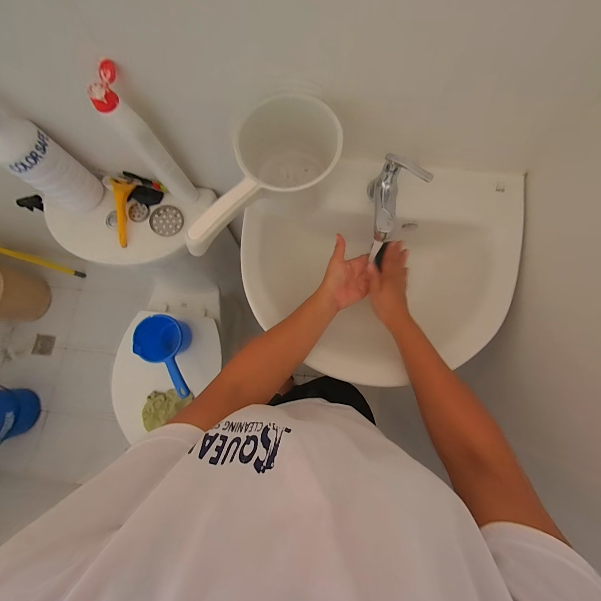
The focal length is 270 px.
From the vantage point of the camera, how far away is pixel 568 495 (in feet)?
1.258

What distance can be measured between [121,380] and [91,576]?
0.971m

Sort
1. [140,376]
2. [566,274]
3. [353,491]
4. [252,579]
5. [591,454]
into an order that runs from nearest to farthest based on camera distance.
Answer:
[252,579], [353,491], [591,454], [566,274], [140,376]

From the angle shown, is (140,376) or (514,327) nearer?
(514,327)

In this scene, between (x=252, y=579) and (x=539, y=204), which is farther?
(x=539, y=204)

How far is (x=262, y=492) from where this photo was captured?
0.191 metres

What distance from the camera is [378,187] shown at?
0.450 metres

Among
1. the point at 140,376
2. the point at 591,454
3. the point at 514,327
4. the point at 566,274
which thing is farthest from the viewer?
the point at 140,376

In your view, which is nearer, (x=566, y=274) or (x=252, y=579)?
(x=252, y=579)

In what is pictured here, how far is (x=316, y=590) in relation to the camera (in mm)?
149

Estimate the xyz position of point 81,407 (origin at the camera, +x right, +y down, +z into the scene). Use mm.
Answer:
(-1098, 535, 1365)

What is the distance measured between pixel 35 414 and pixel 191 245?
155.9 cm

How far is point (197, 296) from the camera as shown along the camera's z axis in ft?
3.226

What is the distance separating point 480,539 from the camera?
0.623 ft

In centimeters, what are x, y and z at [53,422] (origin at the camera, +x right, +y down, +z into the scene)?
(-118.4, 58.3, 130.7)

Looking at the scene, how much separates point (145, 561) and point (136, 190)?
2.227ft

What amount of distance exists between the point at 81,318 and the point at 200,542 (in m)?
1.670

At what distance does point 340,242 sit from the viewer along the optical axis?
463 mm

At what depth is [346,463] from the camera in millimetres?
232

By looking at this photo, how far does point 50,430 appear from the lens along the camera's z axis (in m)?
1.291

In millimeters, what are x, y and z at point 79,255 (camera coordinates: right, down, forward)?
(-531, -109, 655)

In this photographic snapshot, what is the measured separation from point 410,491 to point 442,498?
2.7 cm
